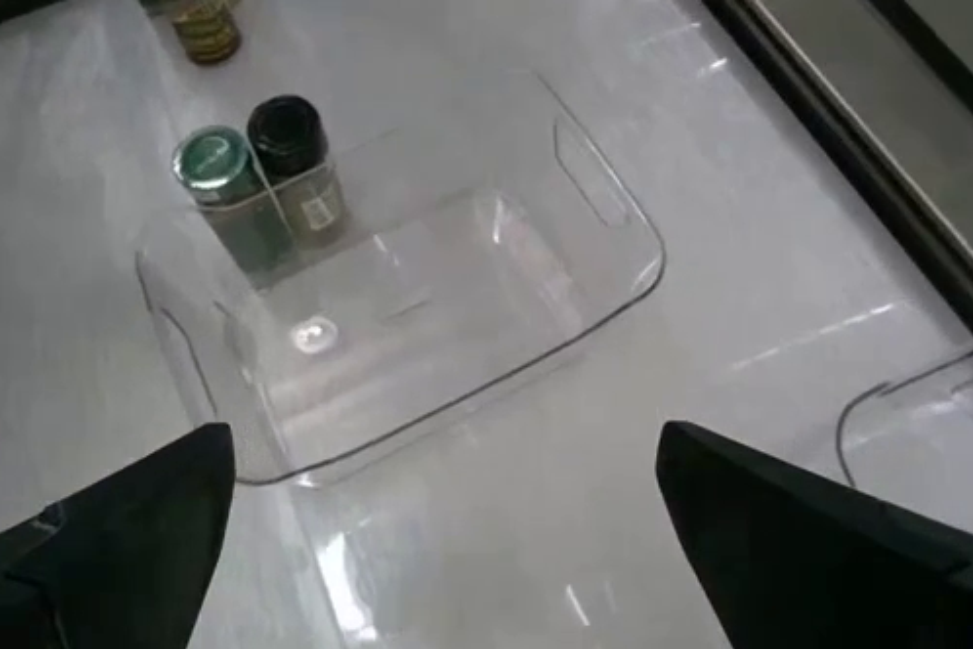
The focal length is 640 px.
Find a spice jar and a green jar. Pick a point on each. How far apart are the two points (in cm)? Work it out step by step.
Spice jar: at (284, 124), depth ≈ 37.1 cm
Green jar: at (215, 173), depth ≈ 36.0 cm
Offset in the image plane ≈ 4.8 cm
Depth offset = 37.1 − 36.0 = 1.1 cm
Total distance = √(offset in the image plane² + depth offset²) = √(4.8² + 1.1²) = 4.9 cm
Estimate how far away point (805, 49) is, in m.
0.477
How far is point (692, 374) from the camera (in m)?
0.409
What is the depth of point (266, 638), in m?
0.376
